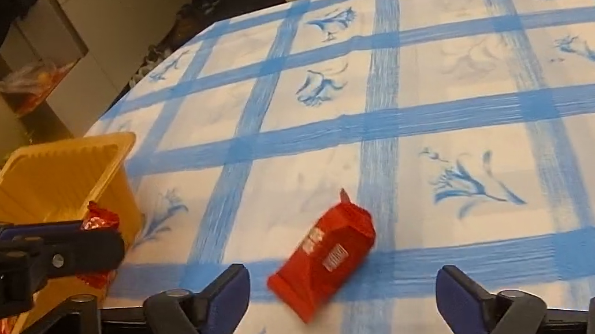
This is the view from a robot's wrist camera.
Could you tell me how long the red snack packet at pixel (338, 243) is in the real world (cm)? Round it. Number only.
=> 6
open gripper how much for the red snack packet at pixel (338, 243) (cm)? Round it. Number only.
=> 3
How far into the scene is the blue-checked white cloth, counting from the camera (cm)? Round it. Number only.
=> 25
